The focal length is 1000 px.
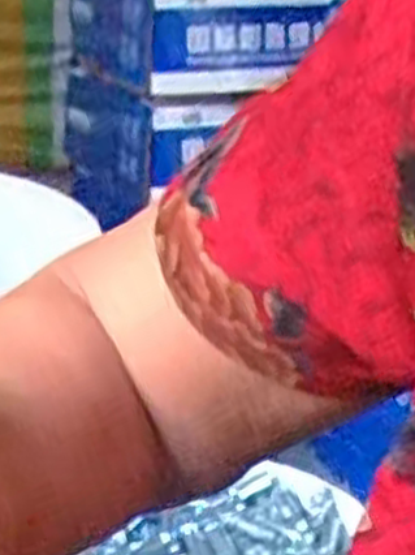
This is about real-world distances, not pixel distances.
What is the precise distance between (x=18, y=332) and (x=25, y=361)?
13mm

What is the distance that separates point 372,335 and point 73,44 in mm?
1100

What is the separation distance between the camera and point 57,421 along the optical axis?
0.906 ft

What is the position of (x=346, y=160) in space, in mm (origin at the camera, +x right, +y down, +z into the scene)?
(35, -29, 260)

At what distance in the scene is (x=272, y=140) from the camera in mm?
277

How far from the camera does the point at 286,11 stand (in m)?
1.062

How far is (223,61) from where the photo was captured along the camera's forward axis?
1075mm

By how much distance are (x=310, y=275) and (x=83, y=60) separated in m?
1.061

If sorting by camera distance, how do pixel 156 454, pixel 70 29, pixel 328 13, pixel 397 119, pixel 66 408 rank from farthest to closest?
pixel 70 29 → pixel 328 13 → pixel 156 454 → pixel 66 408 → pixel 397 119

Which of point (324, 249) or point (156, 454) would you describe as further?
point (156, 454)

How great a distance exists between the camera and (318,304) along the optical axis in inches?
10.51

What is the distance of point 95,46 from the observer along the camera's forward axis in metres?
1.227

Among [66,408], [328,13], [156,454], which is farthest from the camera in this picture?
[328,13]

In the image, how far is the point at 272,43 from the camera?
1079 millimetres

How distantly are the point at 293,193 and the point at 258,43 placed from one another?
0.837 m

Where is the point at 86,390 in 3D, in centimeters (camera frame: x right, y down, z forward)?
(-3.5, 3.2, 28.6)

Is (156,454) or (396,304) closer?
(396,304)

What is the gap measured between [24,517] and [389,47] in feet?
0.499

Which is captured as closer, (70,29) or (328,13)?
(328,13)

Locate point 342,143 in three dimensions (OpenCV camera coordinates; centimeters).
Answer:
(3.4, -3.3, 26.1)

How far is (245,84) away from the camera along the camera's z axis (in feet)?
3.619

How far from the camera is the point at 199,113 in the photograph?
110.0 cm

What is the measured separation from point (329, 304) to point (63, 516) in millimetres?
96
